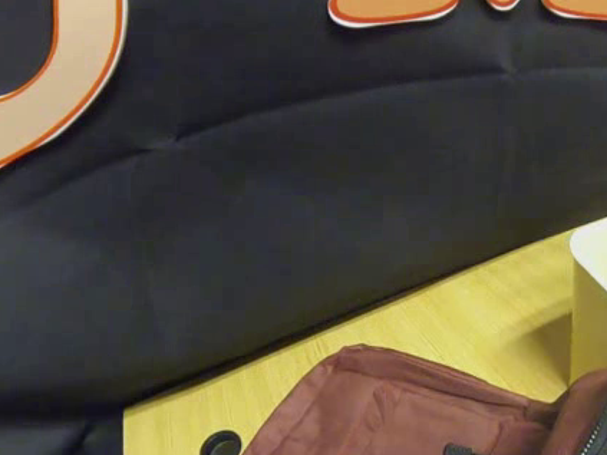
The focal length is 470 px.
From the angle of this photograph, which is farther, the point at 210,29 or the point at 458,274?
the point at 458,274

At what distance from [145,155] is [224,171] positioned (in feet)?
0.264

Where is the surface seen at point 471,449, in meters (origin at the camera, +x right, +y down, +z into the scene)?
(0.120, 0.194, 0.295)

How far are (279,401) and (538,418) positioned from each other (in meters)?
0.305

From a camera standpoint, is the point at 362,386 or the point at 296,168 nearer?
the point at 362,386

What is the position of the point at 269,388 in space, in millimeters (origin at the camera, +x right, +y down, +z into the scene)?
(-51, 211, 525)

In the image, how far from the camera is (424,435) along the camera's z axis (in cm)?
31.4

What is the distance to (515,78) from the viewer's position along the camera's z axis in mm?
439

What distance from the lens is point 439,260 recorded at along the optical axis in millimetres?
565

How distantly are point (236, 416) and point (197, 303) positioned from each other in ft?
0.509

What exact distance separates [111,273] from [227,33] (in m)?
0.275

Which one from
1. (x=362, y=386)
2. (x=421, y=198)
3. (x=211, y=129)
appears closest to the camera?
(x=362, y=386)

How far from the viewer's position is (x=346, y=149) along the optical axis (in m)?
0.454

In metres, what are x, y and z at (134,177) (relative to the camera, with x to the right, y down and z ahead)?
(-0.164, -0.060, 0.415)

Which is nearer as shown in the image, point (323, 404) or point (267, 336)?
point (323, 404)

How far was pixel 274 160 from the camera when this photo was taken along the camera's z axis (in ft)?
1.450

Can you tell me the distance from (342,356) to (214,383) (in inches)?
10.14

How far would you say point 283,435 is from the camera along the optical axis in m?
0.345

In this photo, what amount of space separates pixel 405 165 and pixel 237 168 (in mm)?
174

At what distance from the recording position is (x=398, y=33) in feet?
1.291

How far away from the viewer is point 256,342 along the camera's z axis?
55.6 cm

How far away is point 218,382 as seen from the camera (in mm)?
559

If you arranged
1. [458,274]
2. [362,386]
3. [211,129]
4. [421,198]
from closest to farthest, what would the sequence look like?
[362,386]
[211,129]
[421,198]
[458,274]
